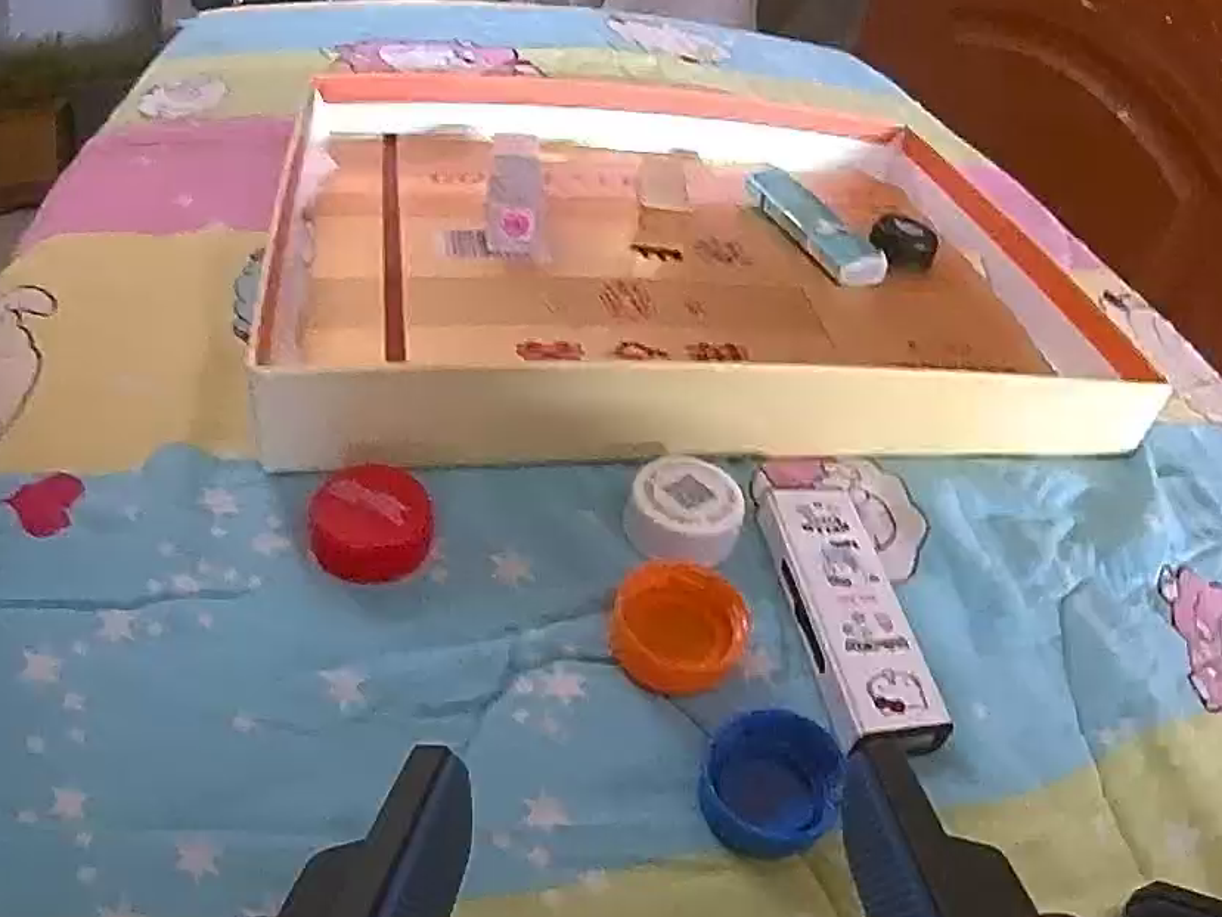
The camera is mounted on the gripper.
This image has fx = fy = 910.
Prompt: gripper aperture needed for the orange cap? Tell me briefly.
Response: Maybe 3.1 cm.

Prompt: what is distance of the red disc to the camera
Tell me briefly.
Response: 20.2 cm, roughly.

Prompt: i need the depth for the orange cap
Tell me briefly.
Response: Approximately 20.3 cm.

